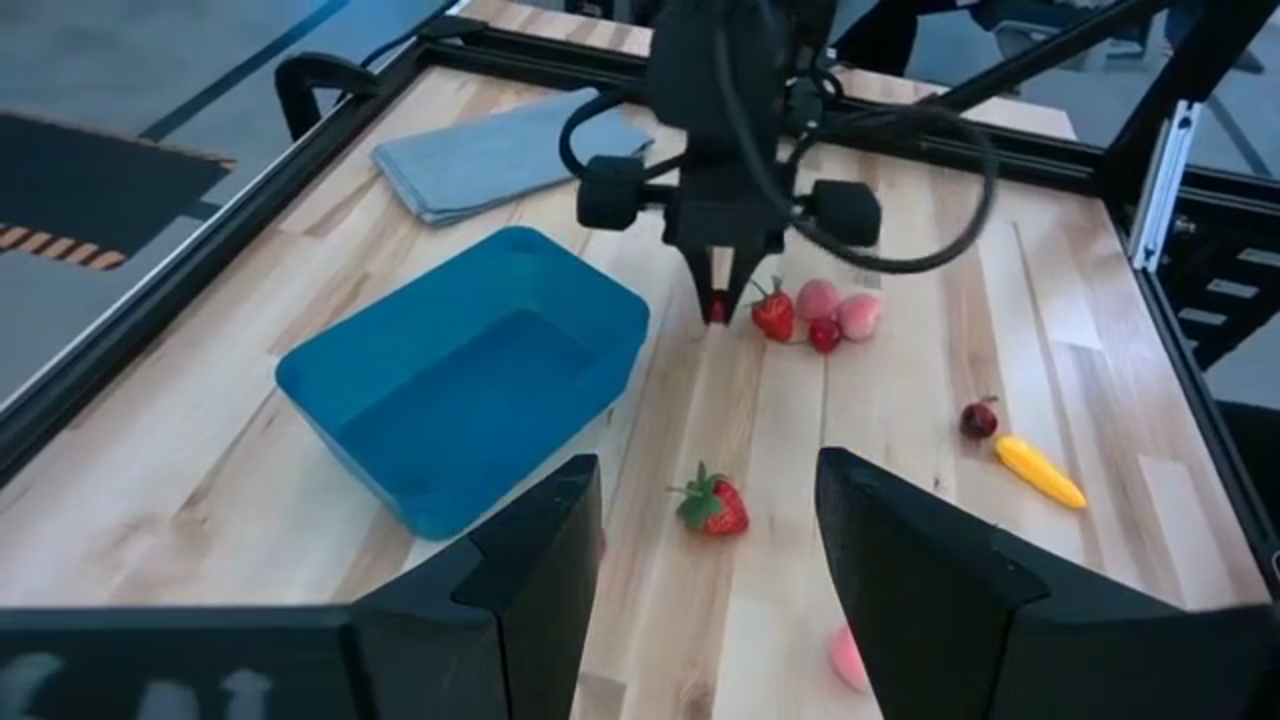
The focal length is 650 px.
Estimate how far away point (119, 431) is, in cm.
38.3
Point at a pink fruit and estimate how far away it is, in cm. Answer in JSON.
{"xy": [821, 299], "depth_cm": 48.5}
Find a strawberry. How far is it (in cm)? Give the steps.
Position in the image: (713, 511)
Opposite edges: (691, 480), (731, 533)
Size in the image = √((731 − 691)² + (533 − 480)²) = 66 px
True size ≈ 3.7 cm
Distance = focal length × true size ÷ size in the image = 650 × 3.7 ÷ 66 = 36.4 cm
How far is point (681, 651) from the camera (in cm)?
33.4
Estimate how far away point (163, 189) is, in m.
1.788
